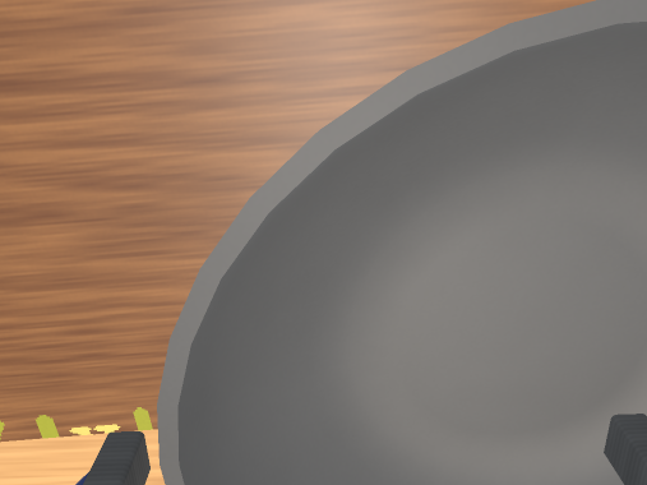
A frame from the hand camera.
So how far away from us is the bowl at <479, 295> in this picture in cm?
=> 11.3 cm
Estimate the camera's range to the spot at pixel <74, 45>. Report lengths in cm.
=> 9.5 cm
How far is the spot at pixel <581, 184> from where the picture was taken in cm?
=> 10.3 cm
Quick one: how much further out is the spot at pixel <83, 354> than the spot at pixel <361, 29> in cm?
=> 2.8 cm
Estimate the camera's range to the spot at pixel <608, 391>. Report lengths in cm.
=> 12.5 cm
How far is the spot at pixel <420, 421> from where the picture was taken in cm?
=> 12.7 cm
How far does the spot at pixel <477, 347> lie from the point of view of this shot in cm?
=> 11.9 cm
